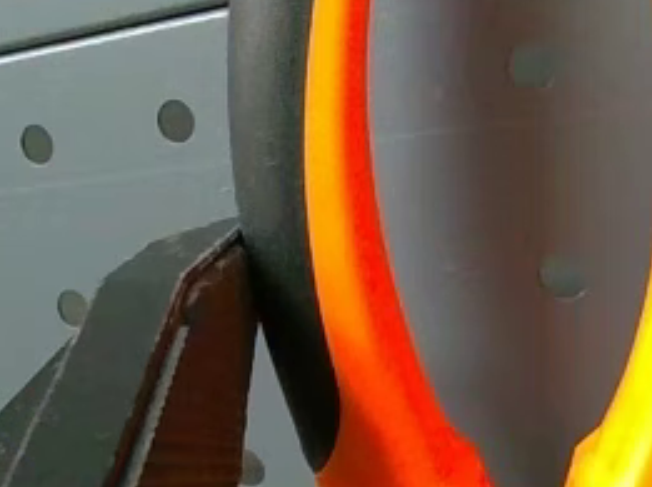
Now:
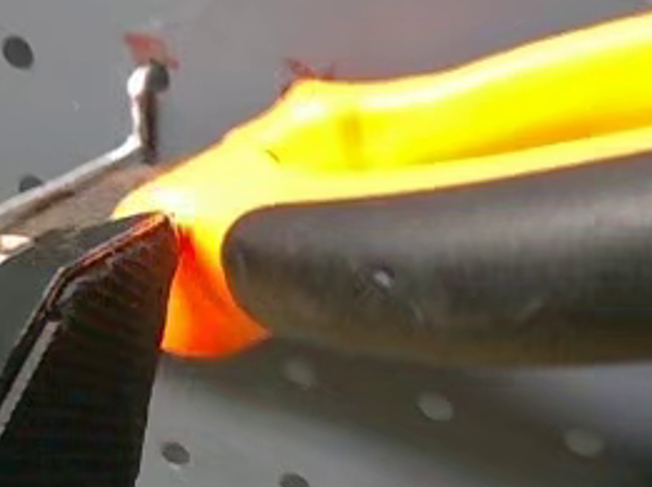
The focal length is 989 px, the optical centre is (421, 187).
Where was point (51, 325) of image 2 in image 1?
on the gripper
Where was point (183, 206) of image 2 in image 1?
moved
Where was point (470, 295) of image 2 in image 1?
moved
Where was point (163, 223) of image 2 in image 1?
on the gripper
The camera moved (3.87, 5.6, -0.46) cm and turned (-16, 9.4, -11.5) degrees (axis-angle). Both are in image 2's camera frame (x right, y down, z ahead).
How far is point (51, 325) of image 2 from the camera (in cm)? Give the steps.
Match in image 1: it moves with the camera, so can't triangulate
Depth ≈ 7.2 cm
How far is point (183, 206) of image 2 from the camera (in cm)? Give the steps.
Match in image 1: it moved, so can't triangulate
Depth ≈ 10.3 cm
